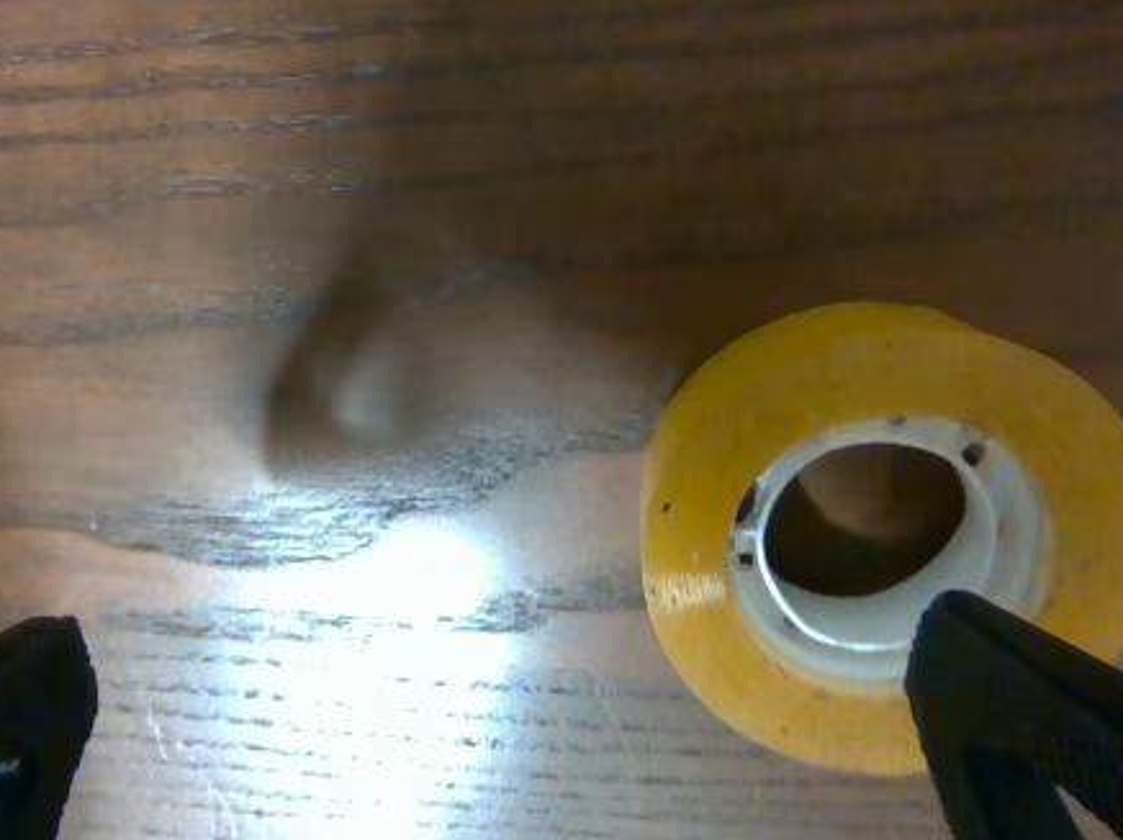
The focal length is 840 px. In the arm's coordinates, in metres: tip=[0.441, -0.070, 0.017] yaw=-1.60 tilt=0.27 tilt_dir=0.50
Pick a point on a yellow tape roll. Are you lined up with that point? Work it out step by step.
Yellow tape roll: at (705, 556)
Going straight down, the gripper lands at: (515, 573)
Gap right in the image ~ 0.025 m
Gap up in the image ~ 0.012 m
Image right, in the arm's axes = (cos(yaw), sin(yaw)) = (cos(-1.60), sin(-1.60)) = (-0.029, -1.000)
Image up, in the arm's axes = (-sin(yaw), cos(yaw)) = (1.000, -0.029)
Move = gap right * image right + gap up * image up = 0.025 * (-0.029, -1.000) + 0.012 * (1.000, -0.029) = (0.011, -0.025) m
Goal = tip + move = (0.441, -0.070) + (0.011, -0.025) = (0.452, -0.095) m
Distance to move = sqrt(0.011**2 + (-0.025)**2) = 0.027 m
Lined up (within 0.02 m)? 0.027 >= 0.02, so no
